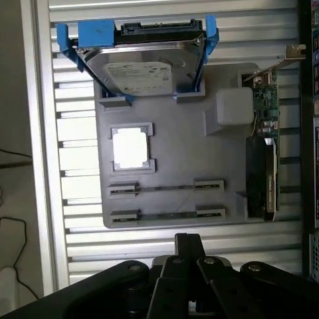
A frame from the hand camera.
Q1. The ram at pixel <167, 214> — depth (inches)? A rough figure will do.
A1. 14

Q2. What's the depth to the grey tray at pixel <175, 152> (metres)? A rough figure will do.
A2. 0.34

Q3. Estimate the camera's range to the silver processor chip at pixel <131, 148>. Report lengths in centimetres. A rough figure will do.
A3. 33

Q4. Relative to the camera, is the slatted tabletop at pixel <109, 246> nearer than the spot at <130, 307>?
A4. No.

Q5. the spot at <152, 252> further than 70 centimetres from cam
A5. No.

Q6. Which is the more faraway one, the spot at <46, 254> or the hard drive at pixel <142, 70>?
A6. spot at <46, 254>

